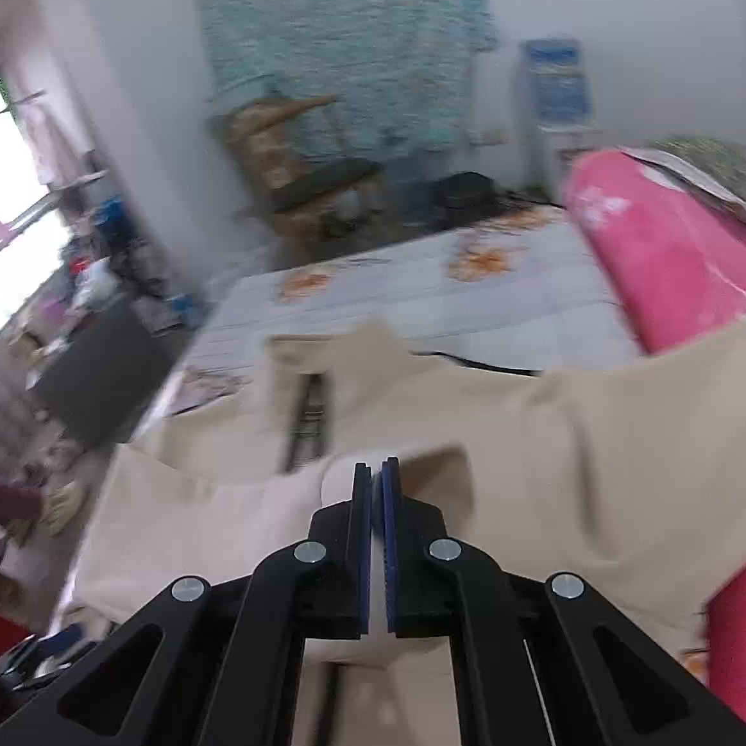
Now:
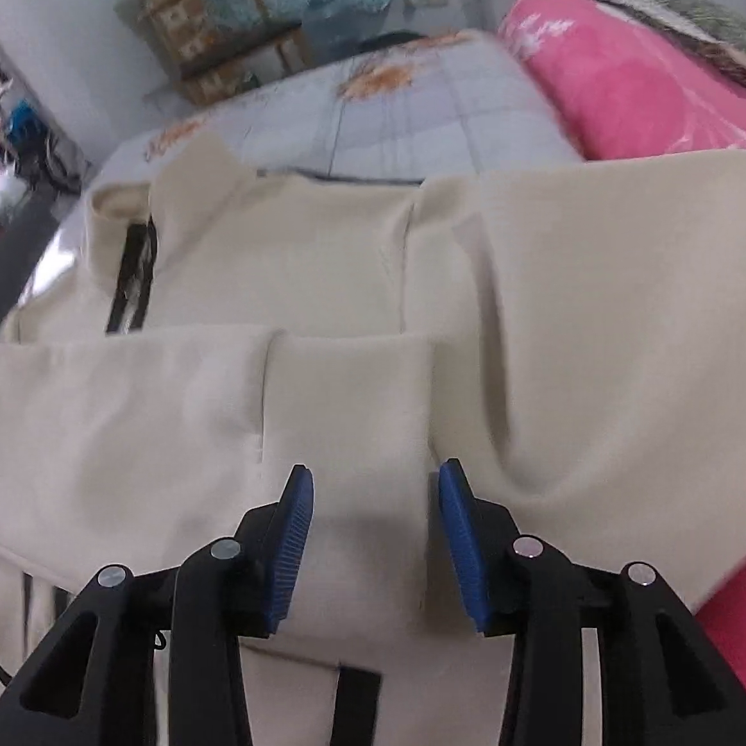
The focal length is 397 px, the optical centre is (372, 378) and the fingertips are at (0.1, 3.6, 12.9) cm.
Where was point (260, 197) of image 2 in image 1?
[417, 372]
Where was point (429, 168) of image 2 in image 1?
[535, 354]
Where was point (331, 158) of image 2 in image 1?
[464, 342]
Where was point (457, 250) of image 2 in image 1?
[564, 423]
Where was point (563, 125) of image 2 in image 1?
[622, 306]
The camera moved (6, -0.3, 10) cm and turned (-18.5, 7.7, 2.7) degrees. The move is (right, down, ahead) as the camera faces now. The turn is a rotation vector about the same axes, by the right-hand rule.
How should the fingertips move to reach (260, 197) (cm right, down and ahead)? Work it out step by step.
Same point in image 1: (417, 372)
Lens distortion: too large to triangulate
Depth ≈ 21.4 cm
Right of the camera ≈ -6.7 cm
Down from the camera ≈ -10.9 cm
From the fingertips = (right, down, depth) − fingertips = (-6.7, -10.9, 21.4) − (0.1, 3.6, 12.9) = (-6.8, -14.5, 8.5) cm
Is that point where the fingertips would close? no
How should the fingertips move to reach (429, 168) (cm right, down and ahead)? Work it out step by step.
Same point in image 1: (535, 354)
Lens distortion: too large to triangulate
Depth ≈ 21.4 cm
Right of the camera ≈ 3.5 cm
Down from the camera ≈ -12.7 cm
From the fingertips = (right, down, depth) − fingertips = (3.5, -12.7, 21.4) − (0.1, 3.6, 12.9) = (3.4, -16.3, 8.5) cm
Is that point where the fingertips would close? no
